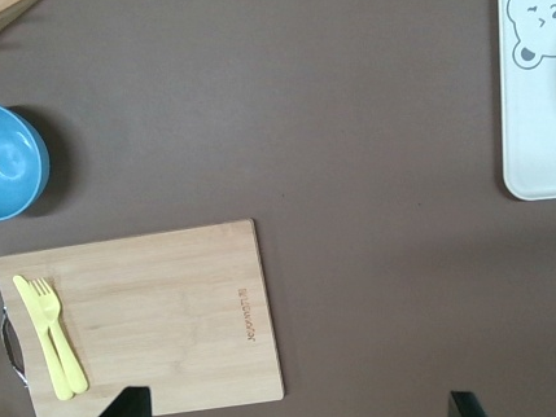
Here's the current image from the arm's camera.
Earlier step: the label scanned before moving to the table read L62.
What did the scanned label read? The scanned label read L62.
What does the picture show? A grey-brown surface holds a wooden board with a yellow knife and fork on it, a blue bowl, and part of a white item with a bear drawing, with dark gripper tips at the bottom edge.
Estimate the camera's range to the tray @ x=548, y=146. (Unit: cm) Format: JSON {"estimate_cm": 57.5}
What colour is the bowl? The bowl is blue.
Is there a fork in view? Yes, a fork is lying on the wooden board.
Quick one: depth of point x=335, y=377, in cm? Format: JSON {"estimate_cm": 64.6}
